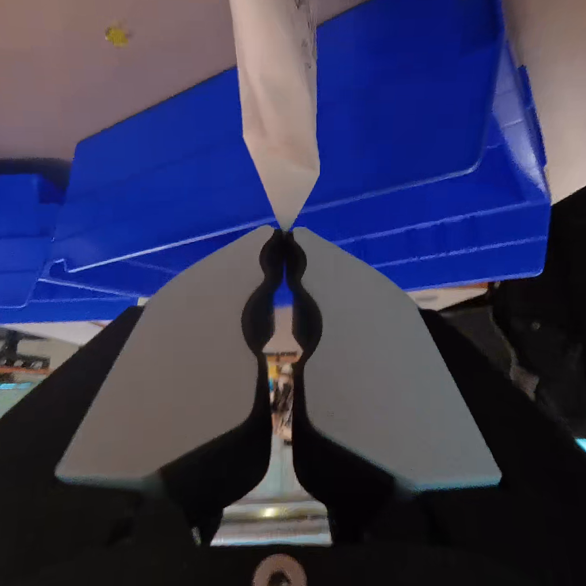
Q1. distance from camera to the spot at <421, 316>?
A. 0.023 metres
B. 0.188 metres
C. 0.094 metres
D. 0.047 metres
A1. C

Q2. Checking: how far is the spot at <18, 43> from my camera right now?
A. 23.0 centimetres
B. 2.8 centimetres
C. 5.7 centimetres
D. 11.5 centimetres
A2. A

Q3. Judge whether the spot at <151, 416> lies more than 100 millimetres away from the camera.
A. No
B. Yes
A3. A

